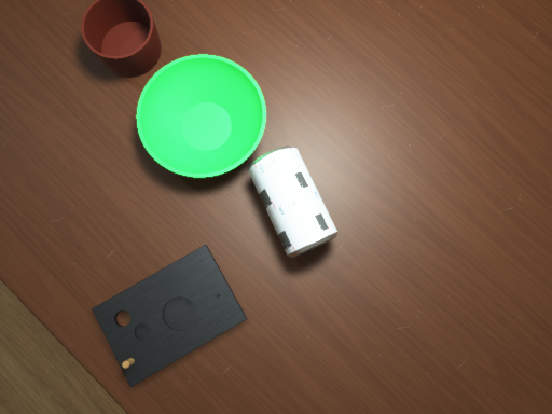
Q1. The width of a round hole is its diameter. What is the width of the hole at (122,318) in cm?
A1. ~2 cm.

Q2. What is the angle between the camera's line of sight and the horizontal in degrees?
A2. ~80°.

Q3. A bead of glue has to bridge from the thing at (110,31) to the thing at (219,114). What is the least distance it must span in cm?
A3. ~3 cm.

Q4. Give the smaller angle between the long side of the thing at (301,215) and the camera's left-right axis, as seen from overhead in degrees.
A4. ~65°.

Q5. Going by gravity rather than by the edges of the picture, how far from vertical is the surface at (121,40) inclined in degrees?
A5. ~90°.

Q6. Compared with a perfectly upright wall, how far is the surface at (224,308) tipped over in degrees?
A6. ~90°.

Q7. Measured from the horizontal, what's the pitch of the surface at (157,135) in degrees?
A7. ~44°.

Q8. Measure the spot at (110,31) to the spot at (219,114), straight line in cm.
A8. ~19 cm.

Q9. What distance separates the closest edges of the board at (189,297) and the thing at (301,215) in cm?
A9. ~8 cm.

